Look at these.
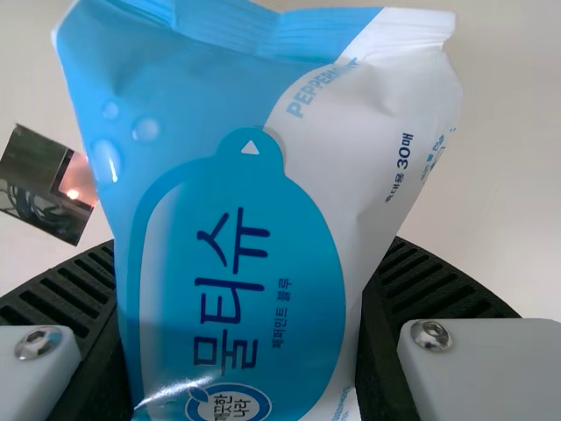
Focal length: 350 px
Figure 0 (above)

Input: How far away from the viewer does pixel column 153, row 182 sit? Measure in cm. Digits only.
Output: 6.4
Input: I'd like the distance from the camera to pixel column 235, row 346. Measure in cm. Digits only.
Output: 7.2
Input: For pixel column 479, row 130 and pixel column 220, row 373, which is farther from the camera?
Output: pixel column 479, row 130
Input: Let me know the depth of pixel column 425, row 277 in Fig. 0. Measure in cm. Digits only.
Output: 8.5
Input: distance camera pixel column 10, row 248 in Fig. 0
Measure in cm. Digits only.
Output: 23.7
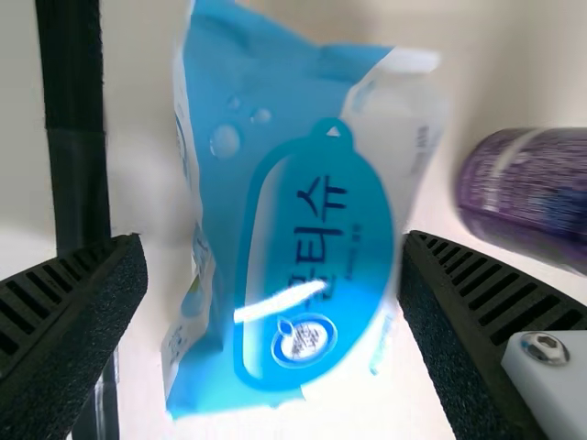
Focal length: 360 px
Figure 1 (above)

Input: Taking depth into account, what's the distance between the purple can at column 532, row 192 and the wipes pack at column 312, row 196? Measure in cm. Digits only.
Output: 9.1
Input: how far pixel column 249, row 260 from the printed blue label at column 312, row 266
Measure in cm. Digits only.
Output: 1.7
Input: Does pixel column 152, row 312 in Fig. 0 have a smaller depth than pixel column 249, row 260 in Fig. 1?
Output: Yes.
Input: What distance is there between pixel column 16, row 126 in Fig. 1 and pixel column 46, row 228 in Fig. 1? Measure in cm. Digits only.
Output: 3.7
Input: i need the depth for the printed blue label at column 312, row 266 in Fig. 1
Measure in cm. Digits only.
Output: 9.6
